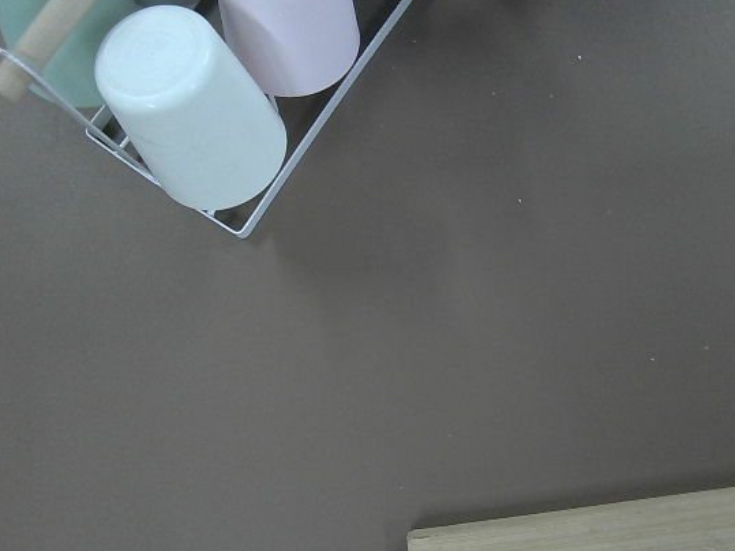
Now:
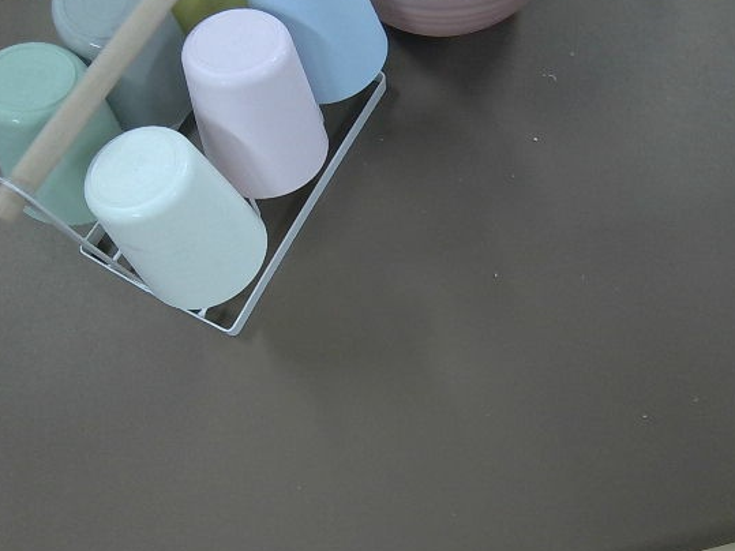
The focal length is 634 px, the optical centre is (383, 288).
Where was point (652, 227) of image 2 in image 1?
[689, 165]
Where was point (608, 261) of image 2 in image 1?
[639, 197]
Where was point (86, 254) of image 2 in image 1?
[92, 137]
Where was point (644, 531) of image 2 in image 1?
[635, 469]
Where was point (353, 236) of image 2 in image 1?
[375, 145]
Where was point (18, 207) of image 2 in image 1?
[22, 84]
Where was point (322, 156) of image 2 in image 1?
[352, 56]
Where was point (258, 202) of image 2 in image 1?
[278, 100]
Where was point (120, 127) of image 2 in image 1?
[135, 2]
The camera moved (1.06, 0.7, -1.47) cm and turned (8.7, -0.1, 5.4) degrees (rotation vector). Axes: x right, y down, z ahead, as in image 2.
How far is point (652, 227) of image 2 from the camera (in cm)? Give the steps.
Match in image 1: (689, 165)
Lens distortion: small
With the camera's turn undone = (689, 165) rotated by (-8.7, 0.1, -5.4) degrees = (676, 235)
Parallax in x = 676 − 652 = 24 px
Pixels from centre = 676 − 383 = 293 px
Depth = (focal length × move right − pixels from centre × move ahead) / parallax = (634 × 1.06 − 293 × (-1.47)) / 24 = (672.04 − (-430.71)) / 24 = 1102.75 / 24 = 45.9 cm
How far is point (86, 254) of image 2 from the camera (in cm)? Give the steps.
Match in image 1: (92, 137)
Lens distortion: small
With the camera's turn undone = (92, 137) rotated by (-8.7, 0.1, -5.4) degrees = (91, 263)
Parallax in y = 263 − 254 = 9 px, too small to triangulate
Depth by eye ≈ 46.6 cm
